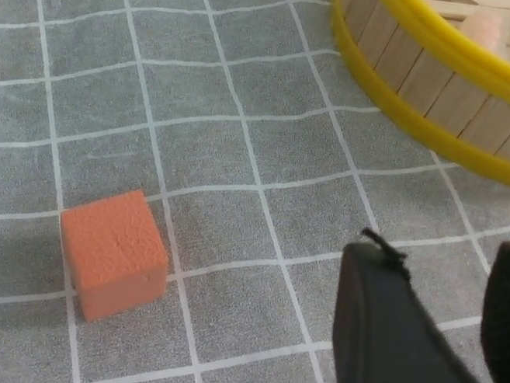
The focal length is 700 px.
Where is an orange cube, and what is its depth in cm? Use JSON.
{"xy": [112, 254], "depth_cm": 27.4}
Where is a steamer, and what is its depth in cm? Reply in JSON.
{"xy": [413, 26], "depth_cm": 33.0}
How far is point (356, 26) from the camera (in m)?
0.37
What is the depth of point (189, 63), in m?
0.38
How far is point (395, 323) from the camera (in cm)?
9.0
